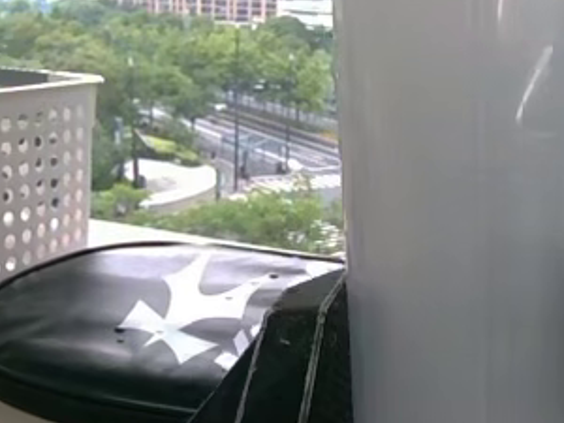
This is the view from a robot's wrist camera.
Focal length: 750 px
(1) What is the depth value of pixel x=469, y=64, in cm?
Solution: ~7.4 centimeters
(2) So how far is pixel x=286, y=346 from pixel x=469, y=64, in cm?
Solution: ~3.4 centimeters
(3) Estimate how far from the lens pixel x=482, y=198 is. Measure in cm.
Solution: ~7.5 centimeters
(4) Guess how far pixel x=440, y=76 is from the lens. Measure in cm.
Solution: ~7.5 centimeters
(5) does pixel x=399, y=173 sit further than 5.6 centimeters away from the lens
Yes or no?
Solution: yes
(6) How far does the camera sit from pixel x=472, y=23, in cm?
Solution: ~7.3 centimeters
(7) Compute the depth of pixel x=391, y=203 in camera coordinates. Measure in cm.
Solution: ~7.9 centimeters
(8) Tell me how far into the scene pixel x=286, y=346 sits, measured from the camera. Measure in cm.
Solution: ~7.6 centimeters
